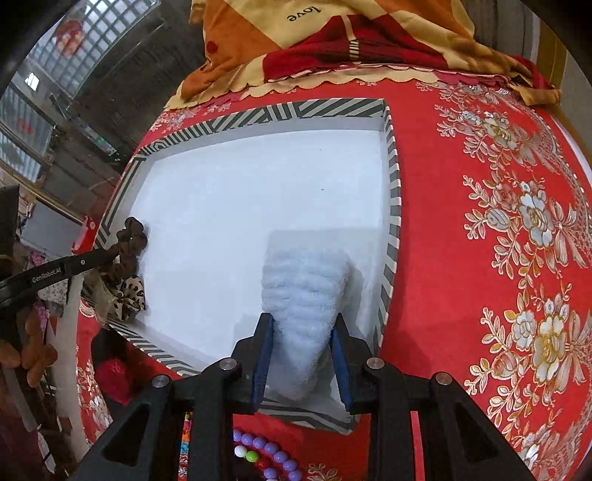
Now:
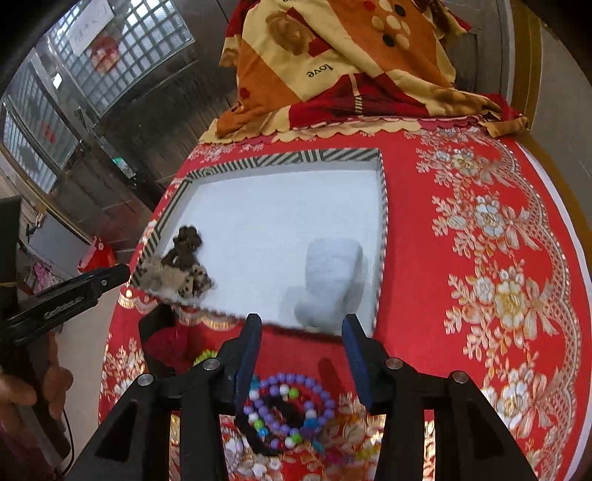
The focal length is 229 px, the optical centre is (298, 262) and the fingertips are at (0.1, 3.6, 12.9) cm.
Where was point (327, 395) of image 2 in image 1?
[293, 465]
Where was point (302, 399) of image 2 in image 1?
[262, 464]
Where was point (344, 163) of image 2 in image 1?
[335, 120]
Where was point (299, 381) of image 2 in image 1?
[260, 446]
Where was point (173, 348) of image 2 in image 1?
[119, 385]
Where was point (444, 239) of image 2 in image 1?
[481, 245]
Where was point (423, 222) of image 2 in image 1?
[452, 213]
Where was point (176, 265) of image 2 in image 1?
[110, 277]
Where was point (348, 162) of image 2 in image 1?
[341, 118]
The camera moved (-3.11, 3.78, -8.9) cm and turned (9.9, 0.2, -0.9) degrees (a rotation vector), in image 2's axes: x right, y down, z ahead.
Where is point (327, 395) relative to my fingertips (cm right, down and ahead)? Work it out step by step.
In image 1: (293, 465)
Lens distortion: too large to triangulate
Estimated depth ≈ 16.9 cm
Right of the camera ≈ 2.5 cm
Down from the camera ≈ 11.3 cm
Offset = (right, down, depth) - fingertips = (2.5, 11.3, 16.9) - (0.1, 3.6, 12.9) = (2.4, 7.7, 4.0) cm
Between the fingers? no
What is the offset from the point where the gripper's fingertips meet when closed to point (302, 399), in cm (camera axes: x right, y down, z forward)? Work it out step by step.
In image 1: (262, 464)
Lens distortion: too large to triangulate
Estimated depth ≈ 17.3 cm
Right of the camera ≈ 0.3 cm
Down from the camera ≈ 11.9 cm
Offset = (right, down, depth) - fingertips = (0.3, 11.9, 17.3) - (0.1, 3.6, 12.9) = (0.2, 8.3, 4.4) cm
Between the fingers? no
